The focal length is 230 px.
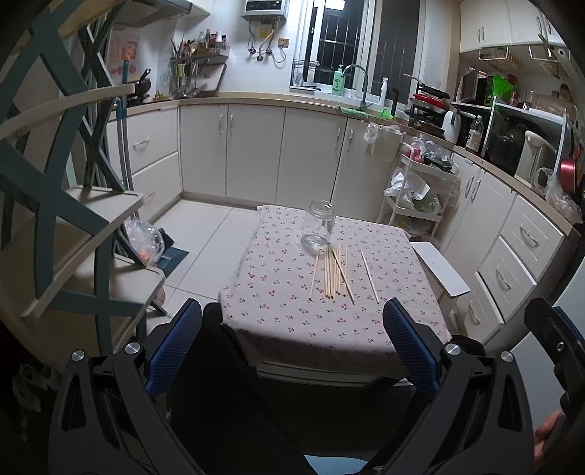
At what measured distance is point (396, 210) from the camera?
3.948ft

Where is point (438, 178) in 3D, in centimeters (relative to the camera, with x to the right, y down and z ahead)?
(86.4, -35.0, 108.5)

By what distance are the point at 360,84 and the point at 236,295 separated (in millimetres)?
1934

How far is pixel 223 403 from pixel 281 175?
4.517ft

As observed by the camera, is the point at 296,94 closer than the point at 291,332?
No

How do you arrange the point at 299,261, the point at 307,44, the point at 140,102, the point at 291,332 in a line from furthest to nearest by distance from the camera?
the point at 307,44 > the point at 140,102 > the point at 299,261 > the point at 291,332

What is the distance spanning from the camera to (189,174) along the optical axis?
1544mm

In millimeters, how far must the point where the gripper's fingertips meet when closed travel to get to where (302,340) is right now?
310

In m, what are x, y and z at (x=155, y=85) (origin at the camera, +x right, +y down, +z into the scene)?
(-1.249, -1.400, 1.428)

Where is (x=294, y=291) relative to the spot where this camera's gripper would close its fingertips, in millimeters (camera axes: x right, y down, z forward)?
(8, 86, 365)

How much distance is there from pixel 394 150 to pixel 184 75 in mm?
1760

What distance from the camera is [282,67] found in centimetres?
148.0

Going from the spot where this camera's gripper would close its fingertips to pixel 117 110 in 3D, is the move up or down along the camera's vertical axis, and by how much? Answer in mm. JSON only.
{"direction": "up", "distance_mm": 509}

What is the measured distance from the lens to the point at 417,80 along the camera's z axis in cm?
127.2

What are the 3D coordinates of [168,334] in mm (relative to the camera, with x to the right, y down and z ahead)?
(-51, 40, 78)

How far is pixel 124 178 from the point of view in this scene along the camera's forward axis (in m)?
0.70

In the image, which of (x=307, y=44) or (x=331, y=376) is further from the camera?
(x=307, y=44)

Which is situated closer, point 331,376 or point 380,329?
point 380,329

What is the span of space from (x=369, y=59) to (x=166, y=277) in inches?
87.07

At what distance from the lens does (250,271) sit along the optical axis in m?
0.53

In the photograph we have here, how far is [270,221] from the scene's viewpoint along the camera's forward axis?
719 millimetres

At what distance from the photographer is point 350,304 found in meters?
0.48

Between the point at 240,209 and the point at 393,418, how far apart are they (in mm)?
1566

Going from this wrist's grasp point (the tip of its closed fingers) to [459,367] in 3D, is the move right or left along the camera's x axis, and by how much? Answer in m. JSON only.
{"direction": "right", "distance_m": 0.058}

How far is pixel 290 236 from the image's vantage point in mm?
672

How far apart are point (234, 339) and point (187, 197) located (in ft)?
5.05

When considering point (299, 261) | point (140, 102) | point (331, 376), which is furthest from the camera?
point (140, 102)
